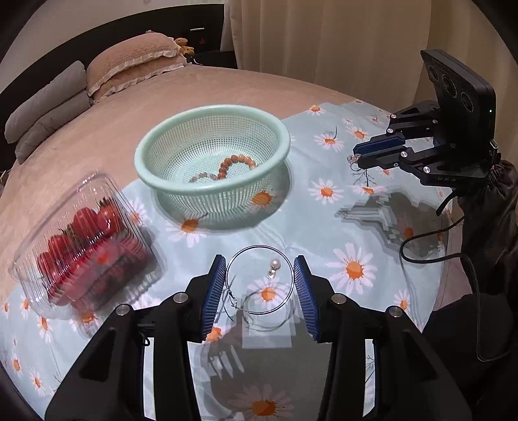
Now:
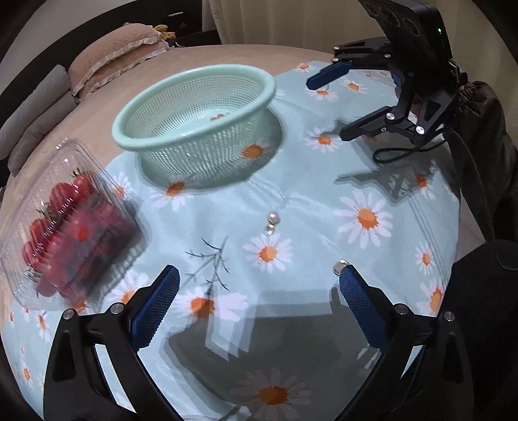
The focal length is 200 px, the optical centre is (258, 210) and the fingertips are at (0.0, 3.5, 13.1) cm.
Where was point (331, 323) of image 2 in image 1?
[315, 351]
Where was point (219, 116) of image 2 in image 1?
[232, 157]
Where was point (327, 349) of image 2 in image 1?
[310, 371]
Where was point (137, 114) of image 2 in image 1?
[156, 144]
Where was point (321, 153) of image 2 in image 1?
[322, 205]
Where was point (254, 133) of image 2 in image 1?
[265, 182]
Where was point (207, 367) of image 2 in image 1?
[212, 381]
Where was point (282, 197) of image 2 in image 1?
[284, 245]
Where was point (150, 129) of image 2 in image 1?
[167, 158]
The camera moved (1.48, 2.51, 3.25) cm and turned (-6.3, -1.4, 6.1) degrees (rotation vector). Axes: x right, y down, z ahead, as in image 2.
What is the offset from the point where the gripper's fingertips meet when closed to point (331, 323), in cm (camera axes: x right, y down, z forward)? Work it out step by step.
Same point in image 1: (315, 351)
Lens distortion: too large to triangulate
Estimated depth ≈ 13.0 cm
Right of the camera ≈ 5.7 cm
Down from the camera ≈ 8.7 cm
Offset = (right, down, depth) − fingertips = (5.7, 8.7, 13.0) − (0.0, 3.5, 13.1) = (5.7, 5.2, -0.1) cm
Between the fingers? no
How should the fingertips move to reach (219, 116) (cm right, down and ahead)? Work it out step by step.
Same point in image 1: (232, 157)
Lens distortion: too large to triangulate
Estimated depth ≈ 27.8 cm
Right of the camera ≈ -6.1 cm
Down from the camera ≈ -14.5 cm
Offset = (right, down, depth) − fingertips = (-6.1, -14.5, 27.8) − (0.0, 3.5, 13.1) = (-6.1, -18.0, 14.7) cm
Between the fingers? no
